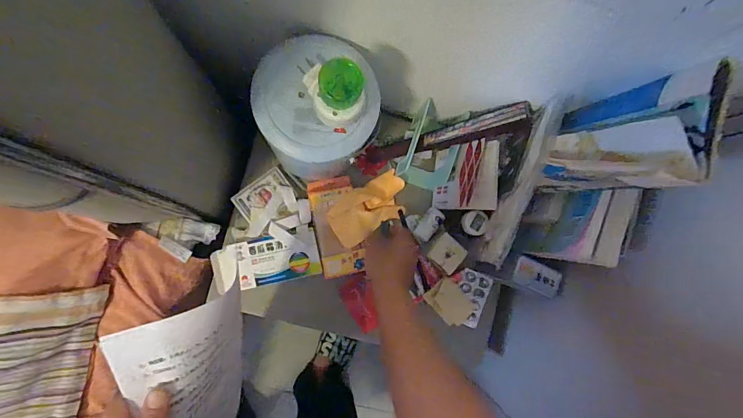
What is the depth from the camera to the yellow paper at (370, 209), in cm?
65.2
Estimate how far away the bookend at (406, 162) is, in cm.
66.0
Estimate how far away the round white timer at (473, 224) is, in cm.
60.5
